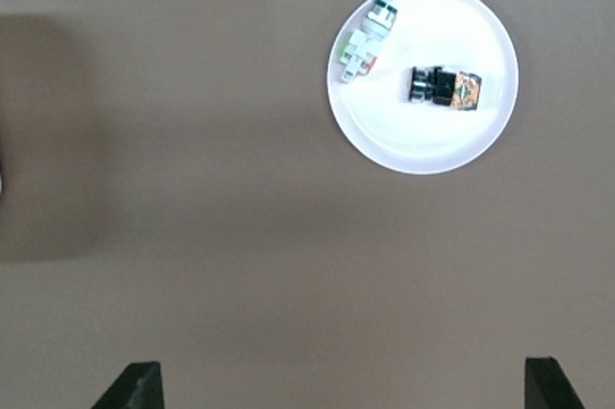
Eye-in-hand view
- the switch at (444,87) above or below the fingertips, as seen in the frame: above
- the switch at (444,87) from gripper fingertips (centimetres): 44.6
